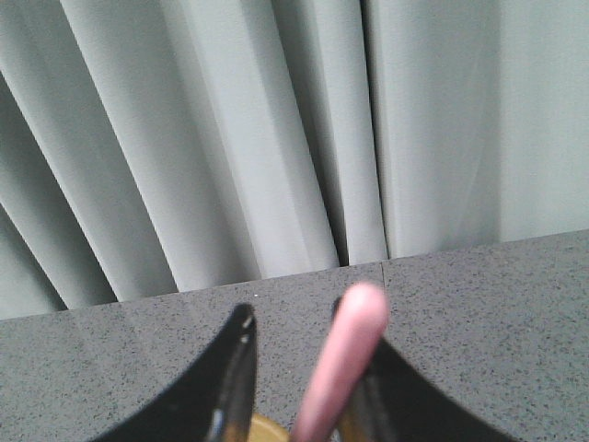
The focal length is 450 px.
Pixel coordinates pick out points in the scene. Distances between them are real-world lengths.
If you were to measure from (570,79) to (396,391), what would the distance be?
422mm

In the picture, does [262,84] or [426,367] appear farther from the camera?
[262,84]

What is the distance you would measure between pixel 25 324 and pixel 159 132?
0.289 metres

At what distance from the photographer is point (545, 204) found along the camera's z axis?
456 millimetres

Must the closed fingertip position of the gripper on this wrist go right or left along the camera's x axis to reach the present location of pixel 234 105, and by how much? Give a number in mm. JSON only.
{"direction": "left", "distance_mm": 56}

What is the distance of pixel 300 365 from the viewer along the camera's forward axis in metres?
0.364

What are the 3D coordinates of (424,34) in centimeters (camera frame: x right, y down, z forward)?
(11.0, -14.5, 37.8)

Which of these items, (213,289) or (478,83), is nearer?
(478,83)

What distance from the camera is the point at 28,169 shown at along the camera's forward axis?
485 mm

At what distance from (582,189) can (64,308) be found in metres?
0.583

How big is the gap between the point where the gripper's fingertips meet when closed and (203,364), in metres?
0.039

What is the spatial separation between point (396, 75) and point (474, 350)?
228mm

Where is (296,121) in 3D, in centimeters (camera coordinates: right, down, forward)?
(0.5, -8.3, 42.2)

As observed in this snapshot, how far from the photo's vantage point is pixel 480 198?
1.525ft

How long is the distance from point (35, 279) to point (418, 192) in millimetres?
447

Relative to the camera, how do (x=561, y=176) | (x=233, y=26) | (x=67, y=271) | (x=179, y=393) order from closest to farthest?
(x=179, y=393) → (x=233, y=26) → (x=561, y=176) → (x=67, y=271)

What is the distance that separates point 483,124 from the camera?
0.434 meters

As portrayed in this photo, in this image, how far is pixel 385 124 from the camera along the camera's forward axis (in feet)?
1.348

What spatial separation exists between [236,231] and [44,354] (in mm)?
230

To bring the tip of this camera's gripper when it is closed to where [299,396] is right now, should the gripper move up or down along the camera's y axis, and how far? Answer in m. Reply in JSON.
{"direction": "down", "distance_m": 0.104}

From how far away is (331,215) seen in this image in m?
0.482

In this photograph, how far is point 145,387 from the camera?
15.22 inches

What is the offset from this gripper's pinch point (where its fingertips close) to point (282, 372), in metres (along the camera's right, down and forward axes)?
(-0.010, 0.097, 0.245)

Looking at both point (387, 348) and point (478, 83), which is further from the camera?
point (478, 83)

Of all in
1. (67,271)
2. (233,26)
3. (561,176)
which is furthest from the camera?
(67,271)

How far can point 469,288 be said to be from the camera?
1.299 ft

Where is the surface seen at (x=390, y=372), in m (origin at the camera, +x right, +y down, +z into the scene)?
(0.017, 0.028, 0.078)
